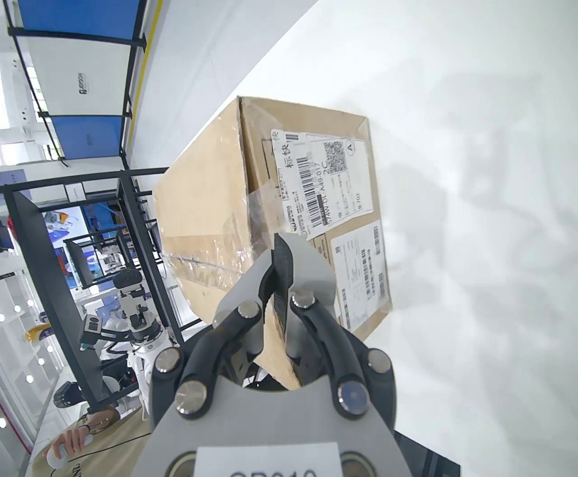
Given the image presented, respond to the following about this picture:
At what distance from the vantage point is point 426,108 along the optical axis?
0.630 feet

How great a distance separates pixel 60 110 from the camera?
269.3cm

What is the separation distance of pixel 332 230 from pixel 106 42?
127.16 inches

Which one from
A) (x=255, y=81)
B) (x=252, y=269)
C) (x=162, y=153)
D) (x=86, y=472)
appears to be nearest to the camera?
(x=252, y=269)

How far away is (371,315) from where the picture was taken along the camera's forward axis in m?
0.248

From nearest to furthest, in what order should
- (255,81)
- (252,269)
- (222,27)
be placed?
(252,269)
(255,81)
(222,27)

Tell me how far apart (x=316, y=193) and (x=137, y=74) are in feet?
11.913

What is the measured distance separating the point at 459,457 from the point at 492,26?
475mm

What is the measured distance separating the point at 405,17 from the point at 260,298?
27.5 cm

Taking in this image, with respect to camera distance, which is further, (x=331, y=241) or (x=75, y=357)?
(x=75, y=357)

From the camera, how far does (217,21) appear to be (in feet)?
4.209

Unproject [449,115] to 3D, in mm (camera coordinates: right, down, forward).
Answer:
(151, -110, 181)

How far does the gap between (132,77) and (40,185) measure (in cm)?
295.1

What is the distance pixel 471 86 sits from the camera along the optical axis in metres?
0.163

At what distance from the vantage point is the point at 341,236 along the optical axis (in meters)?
0.207

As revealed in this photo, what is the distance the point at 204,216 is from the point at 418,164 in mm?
214

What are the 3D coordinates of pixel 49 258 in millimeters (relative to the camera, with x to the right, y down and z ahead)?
(-920, 69, 845)

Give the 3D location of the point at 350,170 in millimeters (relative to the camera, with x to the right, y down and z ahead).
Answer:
(70, -67, 215)

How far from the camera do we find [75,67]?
214.4 cm

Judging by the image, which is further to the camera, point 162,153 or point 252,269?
point 162,153

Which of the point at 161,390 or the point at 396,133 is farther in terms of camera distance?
the point at 396,133

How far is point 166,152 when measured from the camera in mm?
2517

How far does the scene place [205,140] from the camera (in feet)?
0.537
